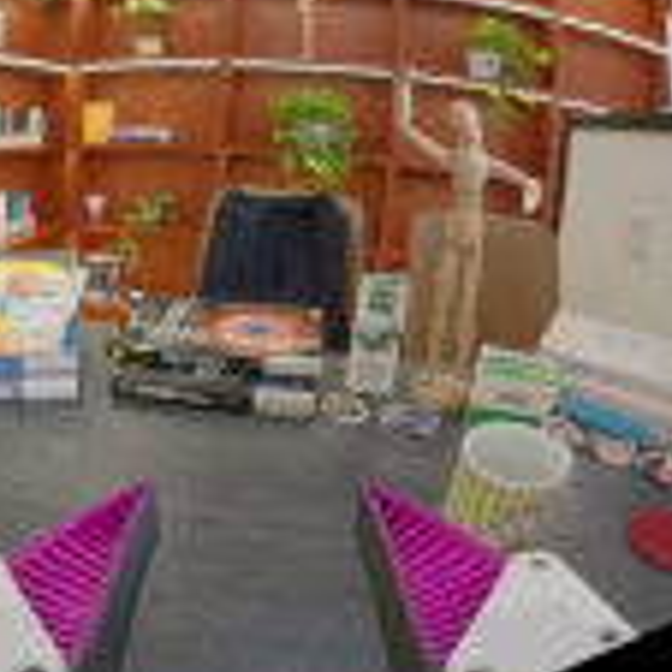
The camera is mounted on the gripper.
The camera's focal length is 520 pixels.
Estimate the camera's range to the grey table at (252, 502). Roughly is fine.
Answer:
39 centimetres.
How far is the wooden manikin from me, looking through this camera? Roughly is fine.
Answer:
50 centimetres.
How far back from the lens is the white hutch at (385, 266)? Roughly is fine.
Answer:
I can't see the white hutch here.
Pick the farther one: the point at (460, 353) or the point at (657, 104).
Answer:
The point at (657, 104).
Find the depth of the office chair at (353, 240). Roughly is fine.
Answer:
113 centimetres.
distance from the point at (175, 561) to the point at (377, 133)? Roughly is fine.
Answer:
238 centimetres.
